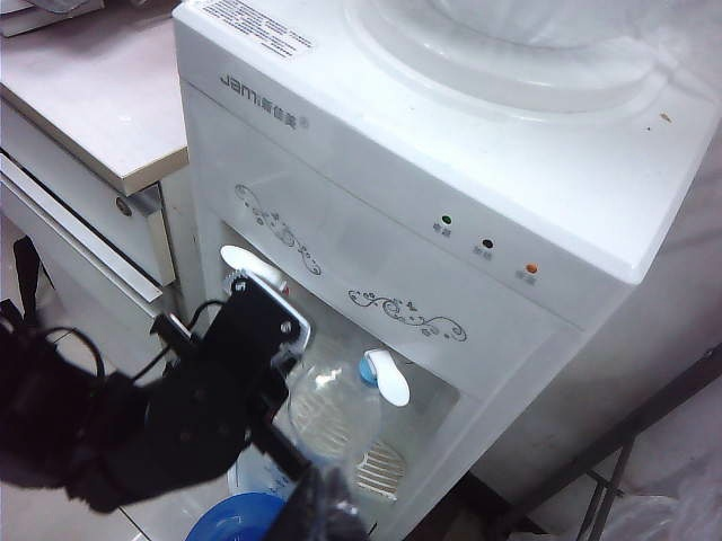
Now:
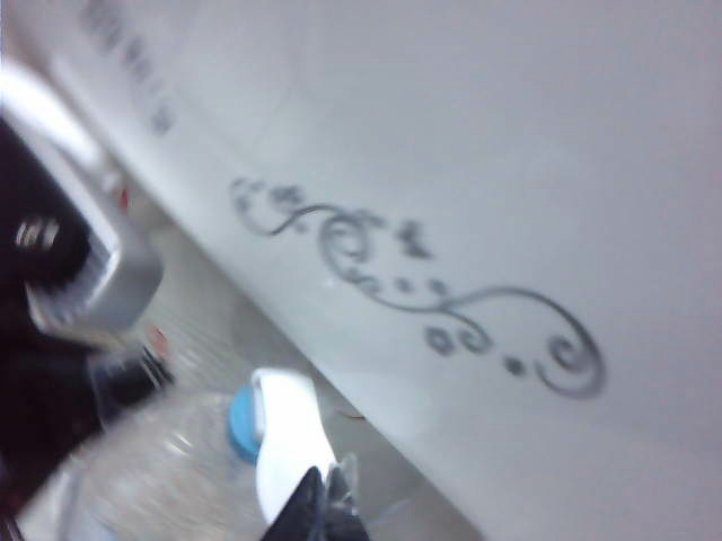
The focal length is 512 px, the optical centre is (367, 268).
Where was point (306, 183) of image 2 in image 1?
[375, 292]
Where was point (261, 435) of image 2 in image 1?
[375, 375]
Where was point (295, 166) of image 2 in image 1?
[370, 287]
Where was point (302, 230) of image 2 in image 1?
[376, 305]
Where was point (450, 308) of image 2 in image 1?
[425, 323]
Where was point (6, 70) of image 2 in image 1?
[235, 252]
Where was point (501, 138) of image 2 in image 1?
[425, 284]
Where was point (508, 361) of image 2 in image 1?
[444, 335]
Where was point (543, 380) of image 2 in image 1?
[454, 338]
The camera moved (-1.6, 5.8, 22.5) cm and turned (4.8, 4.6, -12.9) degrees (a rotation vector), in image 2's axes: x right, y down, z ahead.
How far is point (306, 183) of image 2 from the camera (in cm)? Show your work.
Same point in image 1: (375, 292)
Lens distortion: small
Corrected for the turn = (375, 292) rotated by (-4.8, -4.6, 12.9) degrees = (324, 332)
Shift in y = 332 − 183 = 149 px
Pixels from centre = 332 − 268 = 64 px
Depth = (focal length × move down − pixels from centre × move ahead) ÷ shift = (512 × 5.8 − 64 × 22.5) ÷ 149 = (2969.6 − 1440) ÷ 149 = 1529.6 ÷ 149 = 10.3 cm
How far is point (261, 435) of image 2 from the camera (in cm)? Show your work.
Same point in image 1: (375, 375)
Lens distortion: small
Corrected for the turn = (375, 375) rotated by (-4.8, -4.6, 12.9) degrees = (304, 415)
Shift in x = 304 − 261 = 43 px
Pixels from centre = 304 − 367 = -63 px
Depth = (focal length × move right − pixels from centre × move ahead) ÷ shift = (512 × (-1.6) − (-63) × 22.5) ÷ 43 = (-819.2 − (-1417.5)) ÷ 43 = 598.3 ÷ 43 = 13.9 cm
